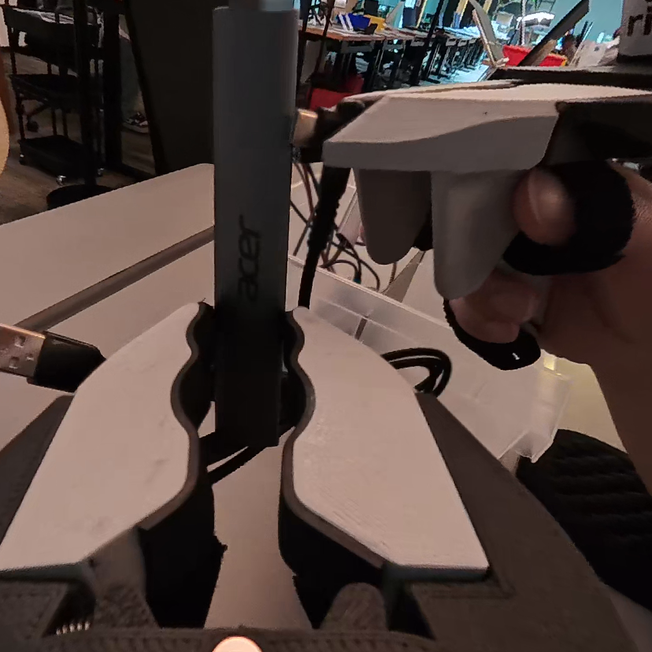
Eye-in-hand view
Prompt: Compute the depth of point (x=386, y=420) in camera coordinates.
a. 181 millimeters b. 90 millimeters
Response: b. 90 millimeters

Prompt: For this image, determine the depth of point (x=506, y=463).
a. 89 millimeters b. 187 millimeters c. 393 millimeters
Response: c. 393 millimeters

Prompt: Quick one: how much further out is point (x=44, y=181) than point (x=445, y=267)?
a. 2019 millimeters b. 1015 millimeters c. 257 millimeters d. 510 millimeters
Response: a. 2019 millimeters

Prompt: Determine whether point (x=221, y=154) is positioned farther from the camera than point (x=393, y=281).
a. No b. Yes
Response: a. No

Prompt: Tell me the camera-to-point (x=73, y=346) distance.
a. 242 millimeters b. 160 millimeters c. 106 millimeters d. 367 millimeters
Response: c. 106 millimeters

